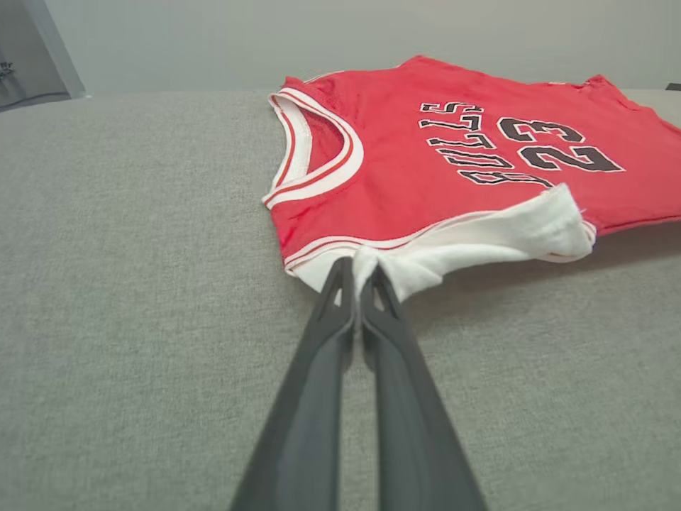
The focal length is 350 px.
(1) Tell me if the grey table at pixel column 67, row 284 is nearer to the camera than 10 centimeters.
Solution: no
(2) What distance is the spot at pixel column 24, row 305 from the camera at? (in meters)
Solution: 0.194 meters
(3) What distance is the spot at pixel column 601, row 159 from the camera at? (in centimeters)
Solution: 30.0 centimeters
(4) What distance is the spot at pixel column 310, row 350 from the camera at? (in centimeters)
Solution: 7.3 centimeters
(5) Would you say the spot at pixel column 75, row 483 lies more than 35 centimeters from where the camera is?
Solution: no
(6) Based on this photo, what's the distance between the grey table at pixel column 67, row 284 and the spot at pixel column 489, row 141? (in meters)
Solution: 0.340 meters
